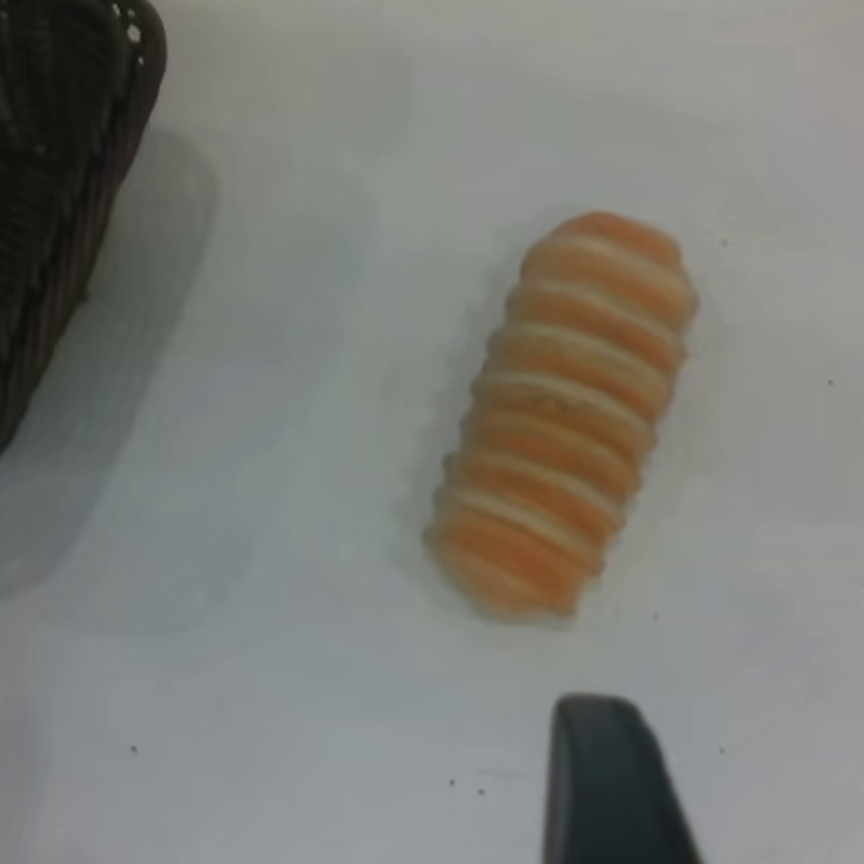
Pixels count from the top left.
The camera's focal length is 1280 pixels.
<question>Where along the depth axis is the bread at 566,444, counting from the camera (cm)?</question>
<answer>41.0 cm</answer>
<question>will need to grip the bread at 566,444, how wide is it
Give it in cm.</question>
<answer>6.3 cm</answer>
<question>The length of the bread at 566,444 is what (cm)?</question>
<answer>14.6 cm</answer>
